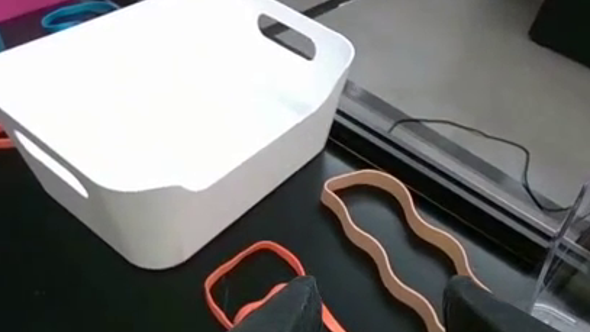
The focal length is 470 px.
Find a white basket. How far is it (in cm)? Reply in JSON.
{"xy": [173, 100], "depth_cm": 35.2}
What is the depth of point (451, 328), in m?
0.10
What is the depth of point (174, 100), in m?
0.35
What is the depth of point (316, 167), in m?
0.36
